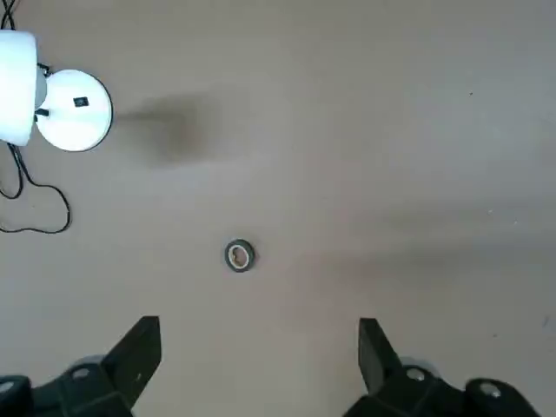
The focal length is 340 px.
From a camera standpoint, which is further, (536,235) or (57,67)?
(57,67)

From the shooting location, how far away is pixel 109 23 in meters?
0.573

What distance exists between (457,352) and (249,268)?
385 millimetres

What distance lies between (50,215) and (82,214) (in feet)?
0.203

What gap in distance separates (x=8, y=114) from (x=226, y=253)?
1.159ft

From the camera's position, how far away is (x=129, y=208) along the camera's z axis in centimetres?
60.1

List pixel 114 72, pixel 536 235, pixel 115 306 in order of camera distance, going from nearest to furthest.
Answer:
pixel 536 235 → pixel 114 72 → pixel 115 306

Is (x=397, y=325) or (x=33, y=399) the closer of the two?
(x=33, y=399)

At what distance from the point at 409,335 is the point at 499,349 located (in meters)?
0.152

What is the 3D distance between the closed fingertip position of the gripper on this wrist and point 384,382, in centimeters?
6.6

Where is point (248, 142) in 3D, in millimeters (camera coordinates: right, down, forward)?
(-53, -119, 572)

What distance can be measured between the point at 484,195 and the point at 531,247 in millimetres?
115

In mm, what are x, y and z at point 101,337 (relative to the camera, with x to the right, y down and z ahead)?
(-336, 234, 630)

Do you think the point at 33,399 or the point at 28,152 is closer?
the point at 33,399

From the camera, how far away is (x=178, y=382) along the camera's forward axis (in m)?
0.625

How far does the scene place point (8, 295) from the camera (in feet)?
2.096

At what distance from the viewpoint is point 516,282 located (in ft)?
1.820

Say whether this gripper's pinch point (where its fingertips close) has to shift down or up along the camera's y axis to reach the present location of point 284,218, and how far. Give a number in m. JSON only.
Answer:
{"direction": "up", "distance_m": 0.042}

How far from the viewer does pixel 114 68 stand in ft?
1.903

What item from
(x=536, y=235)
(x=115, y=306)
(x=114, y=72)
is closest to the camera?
(x=536, y=235)

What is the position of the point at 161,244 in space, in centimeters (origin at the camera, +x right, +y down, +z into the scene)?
(-21.2, 5.6, 60.2)

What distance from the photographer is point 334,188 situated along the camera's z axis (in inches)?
22.29

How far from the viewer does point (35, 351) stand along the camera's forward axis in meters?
0.645

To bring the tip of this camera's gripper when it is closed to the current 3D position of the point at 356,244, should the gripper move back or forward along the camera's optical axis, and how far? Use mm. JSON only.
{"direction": "forward", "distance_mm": 416}

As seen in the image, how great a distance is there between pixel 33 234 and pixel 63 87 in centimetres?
27.5

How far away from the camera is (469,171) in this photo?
0.545m

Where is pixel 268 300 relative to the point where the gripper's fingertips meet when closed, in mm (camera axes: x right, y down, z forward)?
(-12, 102, 438)
